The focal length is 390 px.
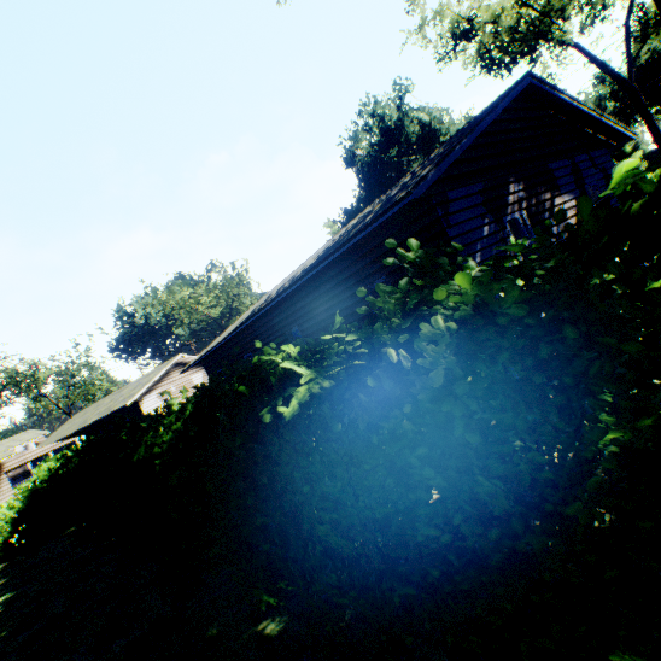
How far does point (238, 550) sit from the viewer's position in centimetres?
473

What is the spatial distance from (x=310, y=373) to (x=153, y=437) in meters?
3.22

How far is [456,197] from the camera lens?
812cm

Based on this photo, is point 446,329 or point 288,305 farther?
point 288,305

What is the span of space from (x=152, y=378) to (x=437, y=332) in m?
35.4

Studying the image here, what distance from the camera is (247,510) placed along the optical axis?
4.42 metres

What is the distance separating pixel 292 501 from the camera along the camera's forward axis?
3.79m

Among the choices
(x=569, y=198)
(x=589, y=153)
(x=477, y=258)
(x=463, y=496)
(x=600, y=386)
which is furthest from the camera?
(x=589, y=153)

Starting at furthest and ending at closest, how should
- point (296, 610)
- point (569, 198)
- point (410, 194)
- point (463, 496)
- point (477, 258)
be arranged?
point (569, 198) > point (477, 258) > point (410, 194) > point (296, 610) > point (463, 496)

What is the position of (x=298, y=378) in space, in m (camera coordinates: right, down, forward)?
(-0.26, 0.41, 3.25)

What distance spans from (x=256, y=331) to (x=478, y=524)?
14.6 metres

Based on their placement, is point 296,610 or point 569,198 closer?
point 296,610

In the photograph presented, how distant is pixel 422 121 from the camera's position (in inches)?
2503

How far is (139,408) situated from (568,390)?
3504 cm

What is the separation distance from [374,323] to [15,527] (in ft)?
73.0

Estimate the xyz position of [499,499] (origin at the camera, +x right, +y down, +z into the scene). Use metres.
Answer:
(0.91, 0.91, 2.00)

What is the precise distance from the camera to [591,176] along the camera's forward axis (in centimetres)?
1204

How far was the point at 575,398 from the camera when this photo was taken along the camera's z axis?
5.55ft

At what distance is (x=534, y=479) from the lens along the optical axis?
86.7 inches

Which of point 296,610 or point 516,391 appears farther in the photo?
point 296,610

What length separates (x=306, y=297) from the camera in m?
12.5

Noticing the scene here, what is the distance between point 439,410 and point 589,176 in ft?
44.4

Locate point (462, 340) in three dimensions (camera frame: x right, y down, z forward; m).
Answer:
(0.61, 0.05, 1.75)
